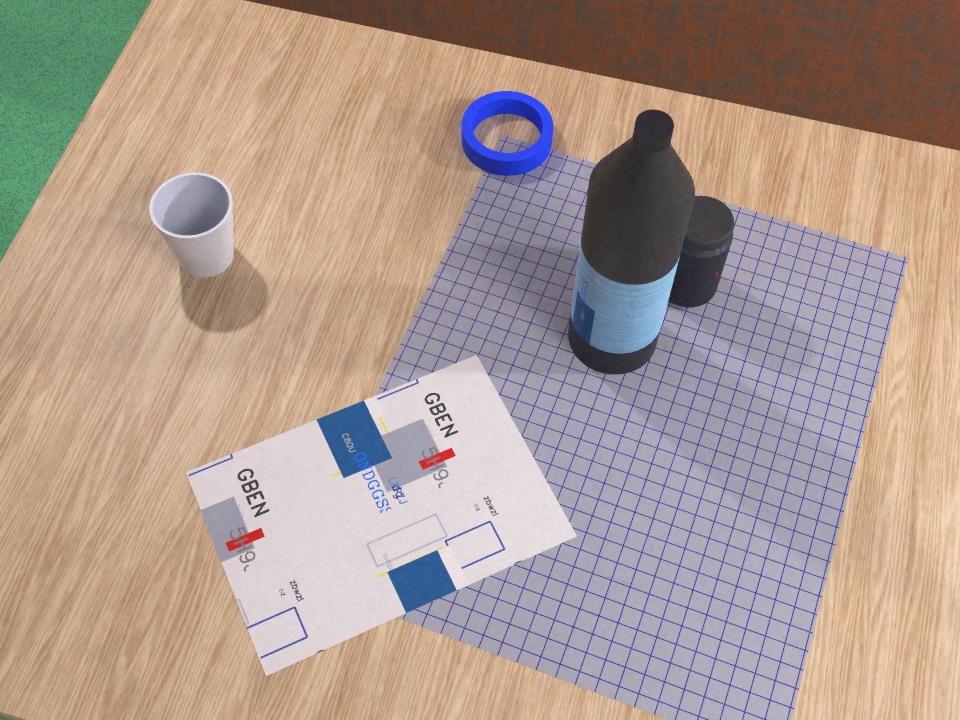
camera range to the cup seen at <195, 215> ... 125.7 centimeters.
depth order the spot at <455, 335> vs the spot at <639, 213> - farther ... The spot at <455, 335>.
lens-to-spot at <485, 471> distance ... 114.9 centimeters.
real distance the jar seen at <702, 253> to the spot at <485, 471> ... 28.8 centimeters.
